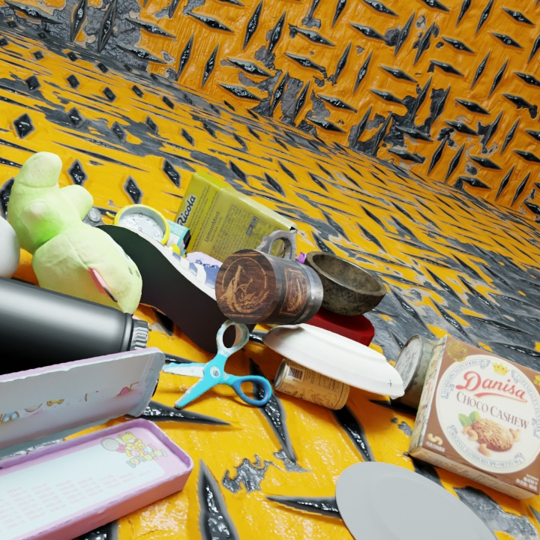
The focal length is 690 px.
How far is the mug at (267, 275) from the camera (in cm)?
77.7
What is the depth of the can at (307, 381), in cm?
78.5
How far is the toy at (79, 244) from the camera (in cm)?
74.6
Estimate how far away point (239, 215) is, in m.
1.010
